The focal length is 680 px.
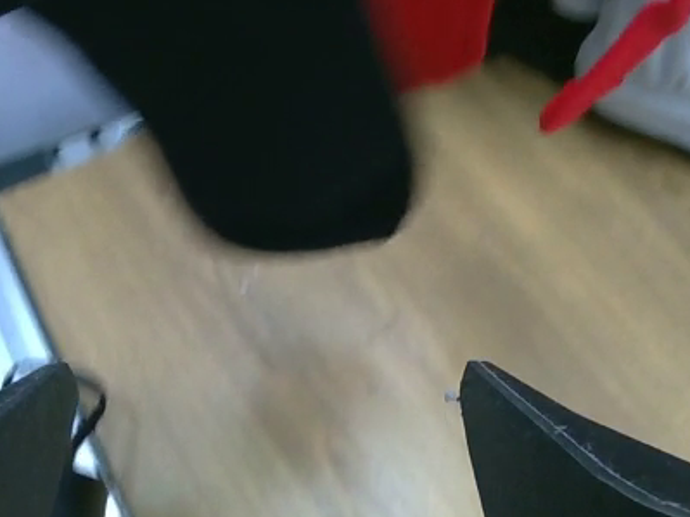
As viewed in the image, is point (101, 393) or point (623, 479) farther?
point (101, 393)

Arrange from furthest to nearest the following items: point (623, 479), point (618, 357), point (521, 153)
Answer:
point (521, 153) > point (618, 357) > point (623, 479)

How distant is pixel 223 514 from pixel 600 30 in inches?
14.03

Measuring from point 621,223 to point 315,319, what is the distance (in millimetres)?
207

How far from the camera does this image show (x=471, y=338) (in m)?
0.395

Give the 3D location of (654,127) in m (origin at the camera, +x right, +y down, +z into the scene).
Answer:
(0.196, -0.083, 0.450)

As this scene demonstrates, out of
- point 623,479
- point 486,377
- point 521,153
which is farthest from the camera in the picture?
point 521,153

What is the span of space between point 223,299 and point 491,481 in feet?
0.928

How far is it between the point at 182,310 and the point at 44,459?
0.266 meters

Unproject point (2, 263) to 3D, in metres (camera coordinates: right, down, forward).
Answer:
(-0.205, 0.003, 0.390)

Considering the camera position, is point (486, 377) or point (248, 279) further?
point (248, 279)

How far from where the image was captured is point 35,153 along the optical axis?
1.484 ft

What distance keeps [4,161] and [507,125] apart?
344mm

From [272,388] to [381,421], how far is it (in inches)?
2.43

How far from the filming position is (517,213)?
442 millimetres

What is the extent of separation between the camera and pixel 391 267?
414 mm

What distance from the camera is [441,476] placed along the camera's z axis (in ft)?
1.161

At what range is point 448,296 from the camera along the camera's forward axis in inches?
16.06

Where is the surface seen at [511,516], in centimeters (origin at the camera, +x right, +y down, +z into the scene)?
(2.9, 4.5, 11.8)

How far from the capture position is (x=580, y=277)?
1.383 ft

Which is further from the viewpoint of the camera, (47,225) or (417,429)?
(47,225)

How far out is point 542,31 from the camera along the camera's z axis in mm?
477

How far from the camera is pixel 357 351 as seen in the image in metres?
0.385
